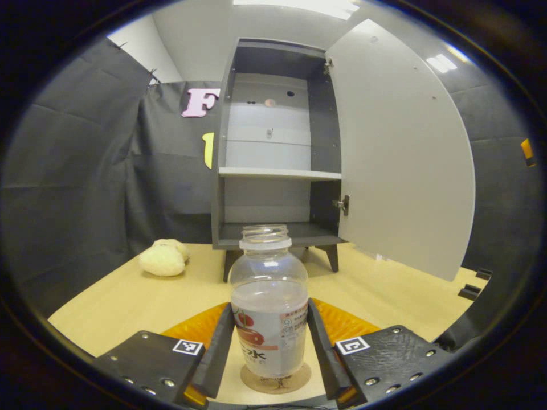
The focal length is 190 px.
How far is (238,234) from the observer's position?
1.735 feet

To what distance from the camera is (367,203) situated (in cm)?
39.9

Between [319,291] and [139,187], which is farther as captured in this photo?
[139,187]

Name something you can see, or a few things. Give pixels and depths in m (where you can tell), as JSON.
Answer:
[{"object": "table", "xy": [127, 296], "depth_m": 0.288}, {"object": "cabinet", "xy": [276, 142], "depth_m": 0.741}, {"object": "round coaster", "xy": [276, 382]}, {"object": "bottle", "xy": [269, 319], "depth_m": 0.101}, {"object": "soft yellow toy", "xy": [163, 258], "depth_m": 0.432}]

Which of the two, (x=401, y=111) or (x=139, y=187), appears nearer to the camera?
(x=401, y=111)

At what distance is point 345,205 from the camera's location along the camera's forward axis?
484 mm

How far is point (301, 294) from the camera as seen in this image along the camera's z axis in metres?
0.116

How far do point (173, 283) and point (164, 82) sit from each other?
1.637m

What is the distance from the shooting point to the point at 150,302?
0.979ft

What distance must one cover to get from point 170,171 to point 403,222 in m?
1.116

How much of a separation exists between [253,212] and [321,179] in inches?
12.17

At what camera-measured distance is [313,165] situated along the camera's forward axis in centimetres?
74.1

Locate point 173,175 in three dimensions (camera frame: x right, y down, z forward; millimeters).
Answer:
(-589, -200, 947)

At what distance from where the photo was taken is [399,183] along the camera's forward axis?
0.302m

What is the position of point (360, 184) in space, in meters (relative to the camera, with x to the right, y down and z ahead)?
(0.223, -0.061, 0.427)

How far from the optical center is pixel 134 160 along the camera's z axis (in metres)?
0.862

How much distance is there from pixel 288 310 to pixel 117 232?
3.462 ft

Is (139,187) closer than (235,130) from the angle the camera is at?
No
